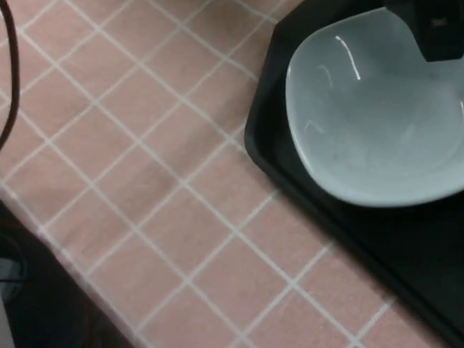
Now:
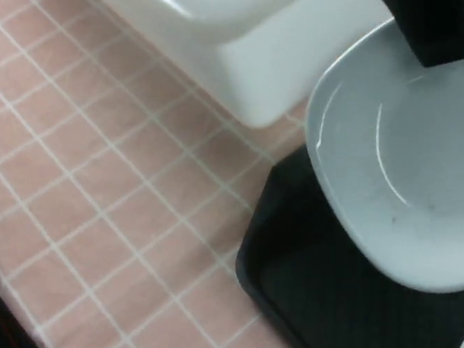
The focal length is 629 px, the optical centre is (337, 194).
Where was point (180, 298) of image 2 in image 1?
[189, 181]
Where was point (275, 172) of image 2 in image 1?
[278, 35]
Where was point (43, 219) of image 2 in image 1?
[34, 115]
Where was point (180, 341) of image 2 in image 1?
[193, 226]
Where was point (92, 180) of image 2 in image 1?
[82, 67]
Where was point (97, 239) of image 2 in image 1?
[94, 129]
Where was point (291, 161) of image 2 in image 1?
[294, 16]
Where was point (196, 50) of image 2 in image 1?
out of view
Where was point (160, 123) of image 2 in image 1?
out of view
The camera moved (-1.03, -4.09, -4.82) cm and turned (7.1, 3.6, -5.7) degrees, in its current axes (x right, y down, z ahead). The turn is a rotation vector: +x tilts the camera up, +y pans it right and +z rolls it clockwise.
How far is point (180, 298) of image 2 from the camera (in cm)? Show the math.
Same point in image 1: (189, 181)
Lens distortion: small
Corrected for the turn = (189, 181) rotated by (-7.1, -3.6, 5.7) degrees = (144, 243)
Parallax in y = 243 − 298 = -55 px
Pixels from centre = 243 − 194 = 49 px
Depth = (focal length × move down − pixels from centre × move ahead) ÷ parallax = (629 × (-4.09) − 49 × (-4.82)) ÷ (-55) = (-2572.61 − (-236.18)) ÷ (-55) = -2336.43 ÷ (-55) = 42.5 cm
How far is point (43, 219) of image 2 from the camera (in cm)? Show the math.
Same point in image 1: (34, 115)
Lens distortion: small
Corrected for the turn = (34, 115) rotated by (-7.1, -3.6, 5.7) degrees = (-7, 160)
Parallax in y = 160 − 219 = -59 px
Pixels from centre = 160 − 194 = -34 px
Depth = (focal length × move down − pixels from centre × move ahead) ÷ parallax = (629 × (-4.09) − (-34) × (-4.82)) ÷ (-59) = (-2572.61 − 163.88) ÷ (-59) = -2736.49 ÷ (-59) = 46.4 cm
